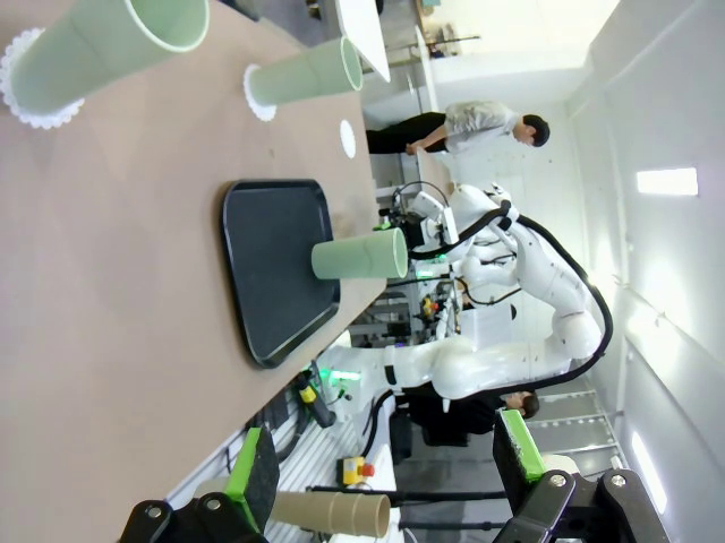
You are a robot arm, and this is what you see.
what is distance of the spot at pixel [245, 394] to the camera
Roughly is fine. 51 cm.
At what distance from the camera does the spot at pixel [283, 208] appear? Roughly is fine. 66 cm.
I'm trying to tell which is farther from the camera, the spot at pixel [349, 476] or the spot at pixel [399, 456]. The spot at pixel [399, 456].
